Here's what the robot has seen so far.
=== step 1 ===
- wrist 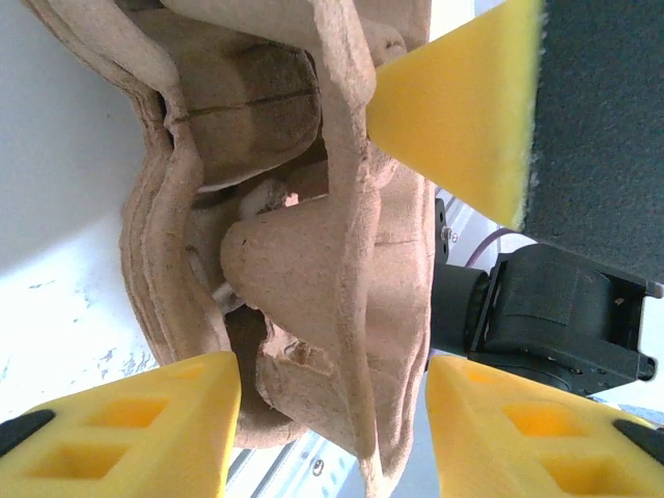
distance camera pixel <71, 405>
6.7 centimetres from the camera.
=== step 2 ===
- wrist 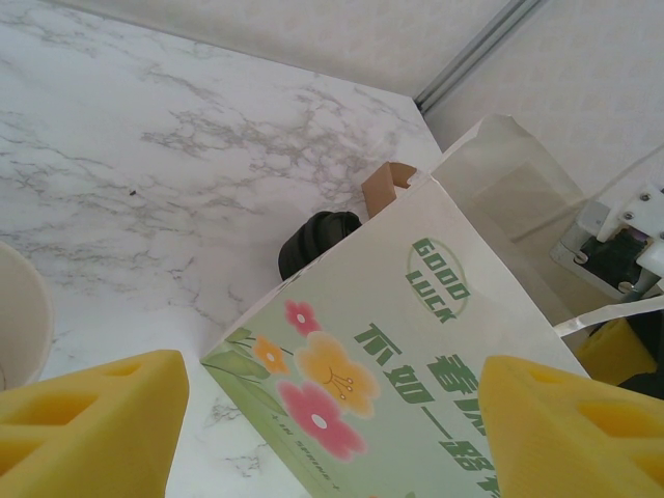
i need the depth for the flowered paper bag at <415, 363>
Close to 18.9 centimetres.
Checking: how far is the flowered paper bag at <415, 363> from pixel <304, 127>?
~44.2 centimetres
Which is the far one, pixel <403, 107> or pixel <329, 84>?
That's pixel <403, 107>.
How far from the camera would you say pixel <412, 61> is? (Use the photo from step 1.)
It's 6.9 centimetres away.
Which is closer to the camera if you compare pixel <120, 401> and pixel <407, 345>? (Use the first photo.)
Looks like pixel <120, 401>.
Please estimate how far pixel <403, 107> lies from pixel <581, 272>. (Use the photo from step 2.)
Roughly 65.7 centimetres.
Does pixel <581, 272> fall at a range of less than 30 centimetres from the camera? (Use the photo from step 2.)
Yes.
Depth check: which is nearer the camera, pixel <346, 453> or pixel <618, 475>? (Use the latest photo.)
Pixel <618, 475>.
